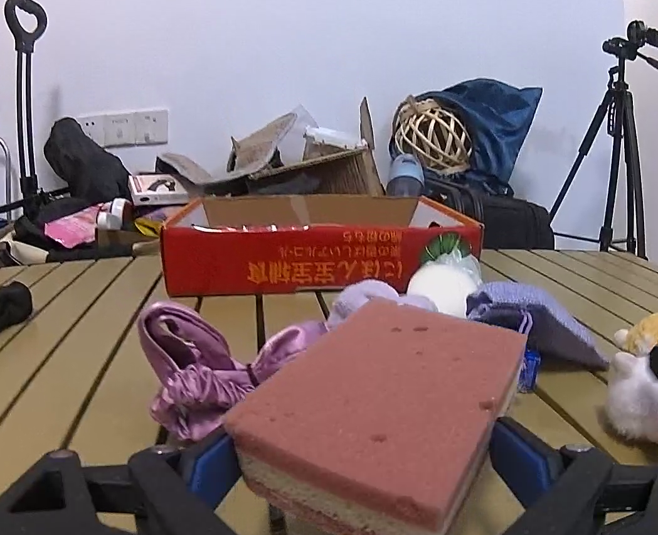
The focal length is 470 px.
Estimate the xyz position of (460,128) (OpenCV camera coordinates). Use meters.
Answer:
(0.308, -0.338, 1.057)

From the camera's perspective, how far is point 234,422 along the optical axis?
12.4 cm

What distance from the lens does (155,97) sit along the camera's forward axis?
1.101 metres

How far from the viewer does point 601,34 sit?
121.9 centimetres

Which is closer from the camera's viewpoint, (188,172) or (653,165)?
(188,172)

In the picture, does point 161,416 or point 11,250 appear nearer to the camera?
point 161,416

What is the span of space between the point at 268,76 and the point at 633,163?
953 millimetres

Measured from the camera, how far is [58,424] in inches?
9.43

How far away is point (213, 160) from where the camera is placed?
116.9 centimetres

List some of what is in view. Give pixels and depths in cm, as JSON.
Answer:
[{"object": "slatted worktop", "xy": [32, 361], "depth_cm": 31.5}, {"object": "red cardboard box", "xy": [320, 260], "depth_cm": 46.3}, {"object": "pink-topped sponge", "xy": [386, 414], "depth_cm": 12.5}]

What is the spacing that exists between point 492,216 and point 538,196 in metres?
0.571

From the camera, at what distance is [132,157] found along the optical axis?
112.7 centimetres

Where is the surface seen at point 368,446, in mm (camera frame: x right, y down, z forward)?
(10, 46, 114)

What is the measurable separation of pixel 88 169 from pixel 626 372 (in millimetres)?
1100

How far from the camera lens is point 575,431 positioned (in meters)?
0.235

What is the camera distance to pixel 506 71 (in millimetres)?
1217

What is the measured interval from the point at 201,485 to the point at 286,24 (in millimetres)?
1219

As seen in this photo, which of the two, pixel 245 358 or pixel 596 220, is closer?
pixel 245 358
